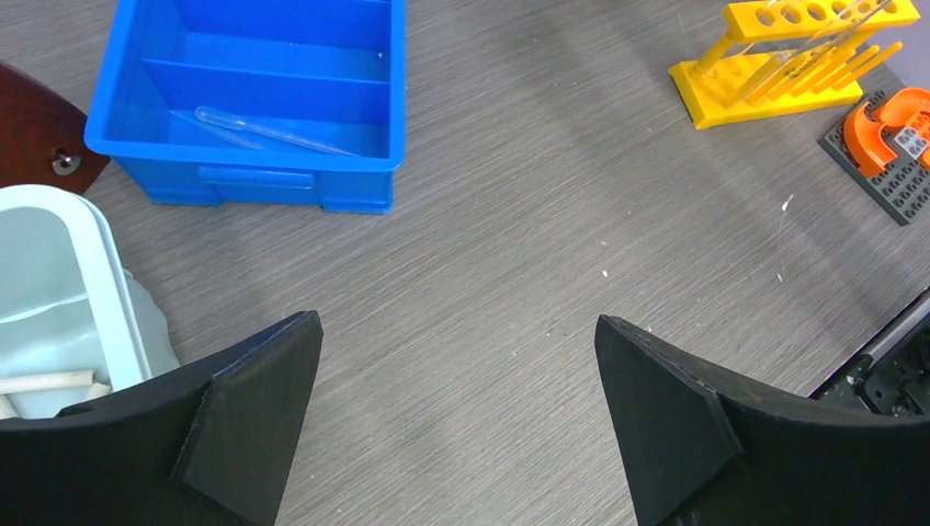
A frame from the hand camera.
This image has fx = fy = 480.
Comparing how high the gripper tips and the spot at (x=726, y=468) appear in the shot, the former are higher.
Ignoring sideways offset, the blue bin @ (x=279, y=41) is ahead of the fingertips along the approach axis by 35.3 centimetres.
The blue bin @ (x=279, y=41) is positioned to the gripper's left.
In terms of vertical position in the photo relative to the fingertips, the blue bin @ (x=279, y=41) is further up.
